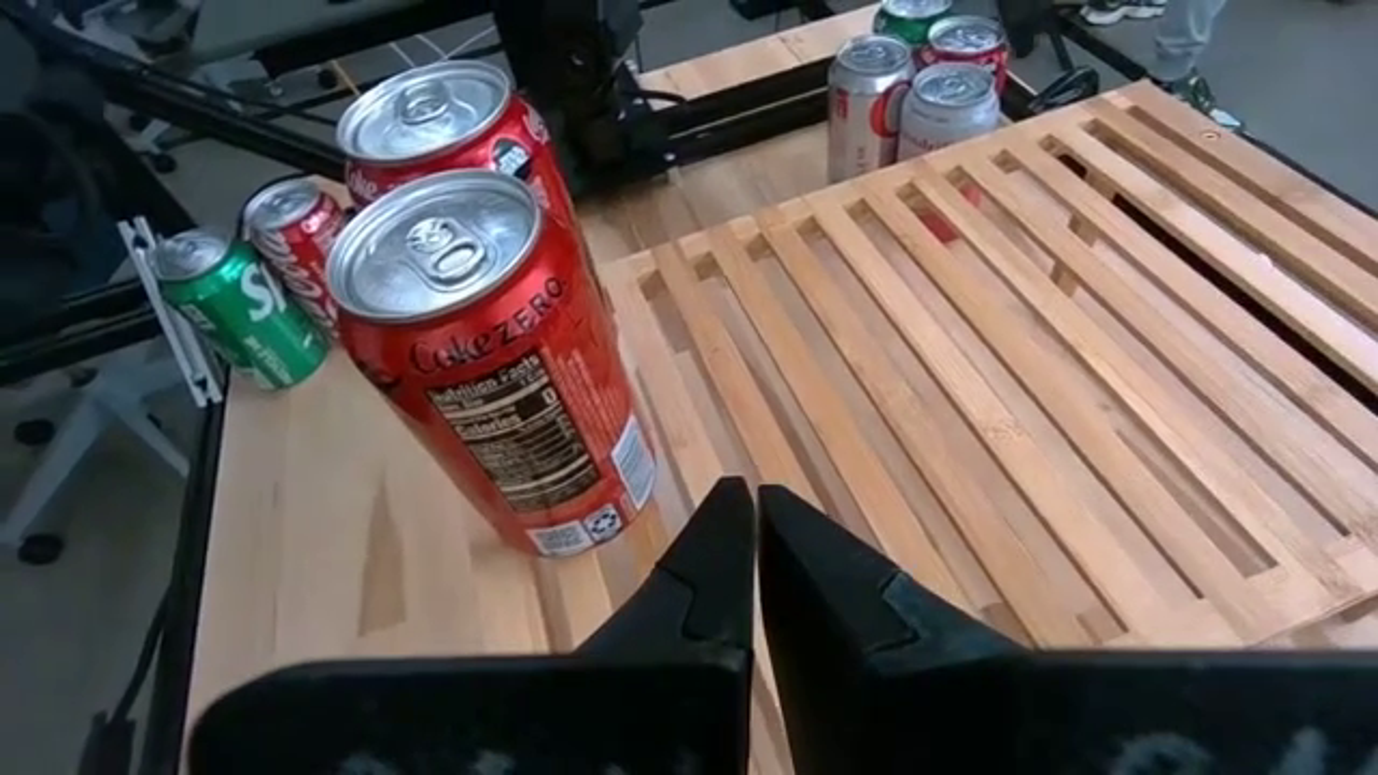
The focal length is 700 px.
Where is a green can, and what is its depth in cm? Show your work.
Pixel: (218, 283)
Opposite edges: (207, 337), (270, 274)
Apparent size = sqrt((270 - 207)^2 + (337 - 274)^2) = 89 px
Actual size: about 6.3 cm
Depth = focal length * actual size / apparent size = 700 * 6.3 / 89 = 49.6 cm
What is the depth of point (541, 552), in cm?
23.9
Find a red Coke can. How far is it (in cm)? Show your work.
Pixel: (442, 119)
Opposite edges: (339, 126), (549, 144)
Apparent size = sqrt((549 - 339)^2 + (144 - 126)^2) = 211 px
Actual size: about 6.3 cm
Depth = focal length * actual size / apparent size = 700 * 6.3 / 211 = 20.9 cm
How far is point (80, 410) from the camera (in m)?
1.559
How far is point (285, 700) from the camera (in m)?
0.034
